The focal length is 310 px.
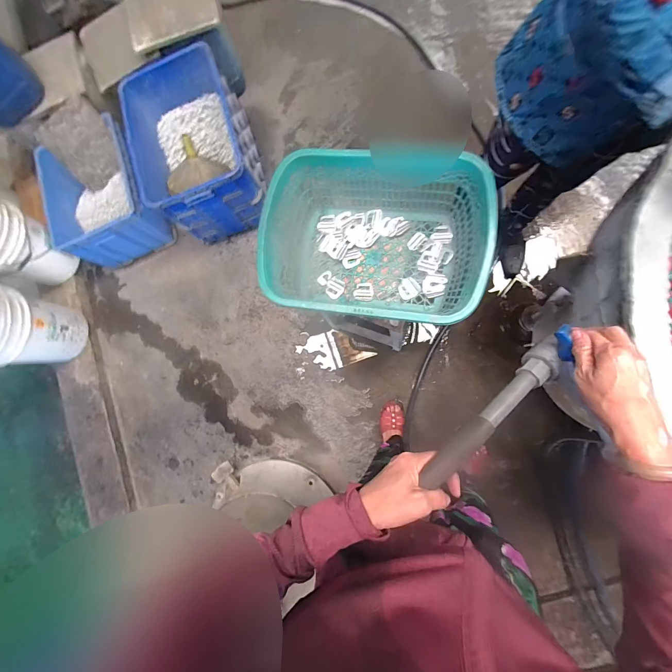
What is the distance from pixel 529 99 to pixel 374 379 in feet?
3.371

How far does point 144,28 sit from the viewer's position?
1.223 m

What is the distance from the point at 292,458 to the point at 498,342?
1018 mm

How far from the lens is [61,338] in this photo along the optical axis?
4.609ft

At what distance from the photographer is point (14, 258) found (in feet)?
4.240

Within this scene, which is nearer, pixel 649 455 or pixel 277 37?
pixel 649 455

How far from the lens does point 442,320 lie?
22.47 inches

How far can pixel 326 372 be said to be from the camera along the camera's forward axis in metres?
1.397

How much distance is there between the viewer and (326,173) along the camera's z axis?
0.715 meters

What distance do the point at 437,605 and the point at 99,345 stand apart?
1867 mm

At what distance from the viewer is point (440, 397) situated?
1.317 m

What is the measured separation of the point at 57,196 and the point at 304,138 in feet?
3.934

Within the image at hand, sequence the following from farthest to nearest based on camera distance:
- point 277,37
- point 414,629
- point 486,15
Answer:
point 277,37 > point 486,15 > point 414,629

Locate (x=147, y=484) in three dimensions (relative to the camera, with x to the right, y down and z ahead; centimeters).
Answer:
(-92.7, 73.2, 151.3)

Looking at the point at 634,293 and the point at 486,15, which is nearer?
the point at 634,293

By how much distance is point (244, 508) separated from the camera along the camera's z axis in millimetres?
1044

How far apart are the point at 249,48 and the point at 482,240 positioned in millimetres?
1859

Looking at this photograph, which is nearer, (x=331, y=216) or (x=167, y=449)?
(x=331, y=216)

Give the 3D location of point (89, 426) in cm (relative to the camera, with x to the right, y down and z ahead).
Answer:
(-122.2, 44.8, 152.2)

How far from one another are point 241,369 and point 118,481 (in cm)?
77.9

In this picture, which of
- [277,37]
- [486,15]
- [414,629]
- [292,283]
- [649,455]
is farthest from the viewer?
[277,37]

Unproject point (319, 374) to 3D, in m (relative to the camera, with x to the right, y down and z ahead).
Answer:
(-0.074, 0.176, 1.409)

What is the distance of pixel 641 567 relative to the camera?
26.6 centimetres
